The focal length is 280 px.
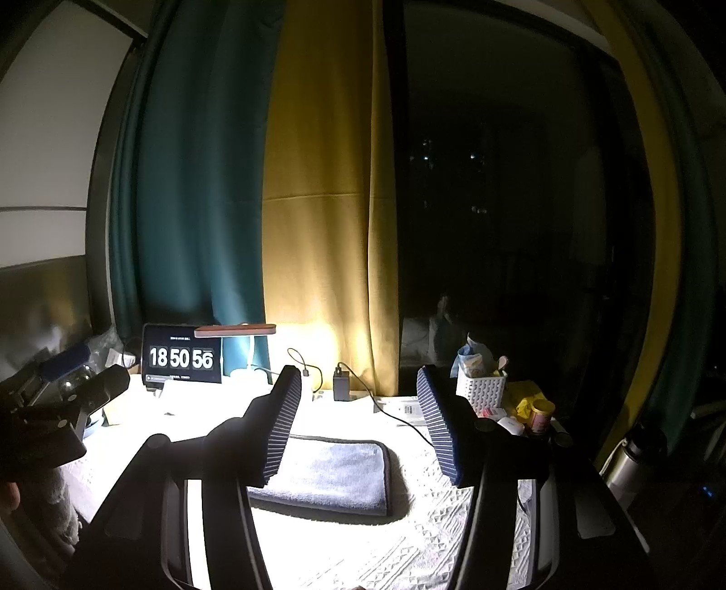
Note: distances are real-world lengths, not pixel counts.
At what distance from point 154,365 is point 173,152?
0.58 metres

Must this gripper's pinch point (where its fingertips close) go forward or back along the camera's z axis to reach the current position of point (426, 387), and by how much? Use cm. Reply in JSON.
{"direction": "back", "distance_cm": 2.6}

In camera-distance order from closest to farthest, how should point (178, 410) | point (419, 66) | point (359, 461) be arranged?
1. point (359, 461)
2. point (178, 410)
3. point (419, 66)

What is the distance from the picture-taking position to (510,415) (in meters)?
0.54

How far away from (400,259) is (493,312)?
28.3cm

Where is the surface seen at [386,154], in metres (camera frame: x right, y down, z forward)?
(0.055, -0.286, 0.513)

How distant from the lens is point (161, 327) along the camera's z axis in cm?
62.7

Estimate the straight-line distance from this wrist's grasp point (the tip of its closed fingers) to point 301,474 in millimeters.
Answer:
401

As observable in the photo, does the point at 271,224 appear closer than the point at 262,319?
Yes

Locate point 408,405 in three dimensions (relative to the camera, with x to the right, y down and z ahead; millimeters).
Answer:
(116, 258, 625)

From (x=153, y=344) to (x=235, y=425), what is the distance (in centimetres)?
74.9

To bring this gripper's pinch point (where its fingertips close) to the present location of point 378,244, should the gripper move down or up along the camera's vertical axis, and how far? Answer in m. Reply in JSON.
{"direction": "up", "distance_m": 0.142}

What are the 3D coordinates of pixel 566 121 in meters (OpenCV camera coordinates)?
(0.672, -0.569, 0.582)

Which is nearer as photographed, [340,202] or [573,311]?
[340,202]

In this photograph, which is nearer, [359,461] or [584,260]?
[359,461]

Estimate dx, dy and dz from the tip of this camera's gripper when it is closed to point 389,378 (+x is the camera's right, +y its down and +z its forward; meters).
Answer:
(0.074, 0.168, 0.552)

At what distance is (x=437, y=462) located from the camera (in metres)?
0.44

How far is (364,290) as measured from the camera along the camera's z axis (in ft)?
2.01

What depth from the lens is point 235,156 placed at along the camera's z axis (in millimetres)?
572

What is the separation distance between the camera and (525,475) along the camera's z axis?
5.9 cm

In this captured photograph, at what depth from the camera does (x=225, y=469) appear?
0.06m

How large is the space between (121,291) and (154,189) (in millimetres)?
312

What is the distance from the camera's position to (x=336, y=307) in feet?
2.08

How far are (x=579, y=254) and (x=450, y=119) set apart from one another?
1.792 ft

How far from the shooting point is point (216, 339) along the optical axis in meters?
0.67

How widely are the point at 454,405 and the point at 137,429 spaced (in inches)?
26.39

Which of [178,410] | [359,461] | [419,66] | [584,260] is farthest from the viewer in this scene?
[584,260]
